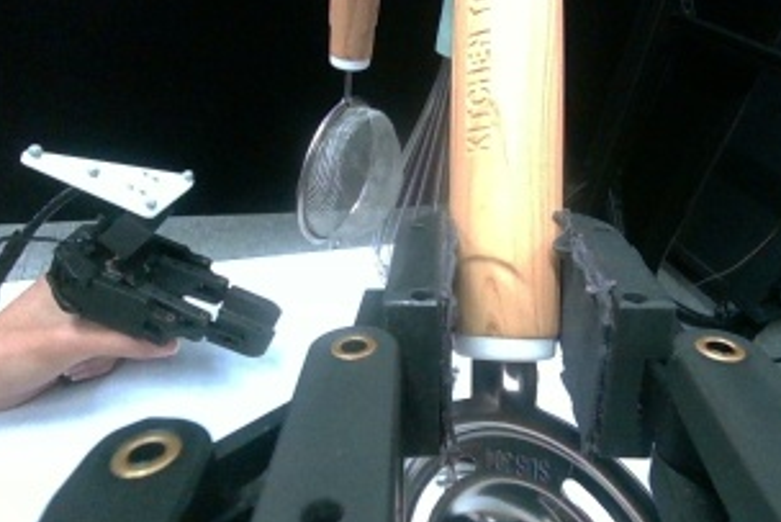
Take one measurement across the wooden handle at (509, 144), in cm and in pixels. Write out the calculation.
Actual size ≈ 2.2 cm
Edge pixels: (450, 144), (561, 144)
Size in the image = 561 − 450 = 111 px
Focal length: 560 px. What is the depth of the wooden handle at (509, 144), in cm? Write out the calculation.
Distance from the camera = focal length × actual size / size in the image = 560 × 2.2 / 111 = 11.1 cm
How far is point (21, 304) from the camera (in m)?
0.343
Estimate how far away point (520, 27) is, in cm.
10.8
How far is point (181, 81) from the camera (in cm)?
119.7
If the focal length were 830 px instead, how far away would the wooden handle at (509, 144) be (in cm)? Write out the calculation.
Distance from the camera = focal length × actual size / size in the image = 830 × 2.2 / 111 = 16.5 cm
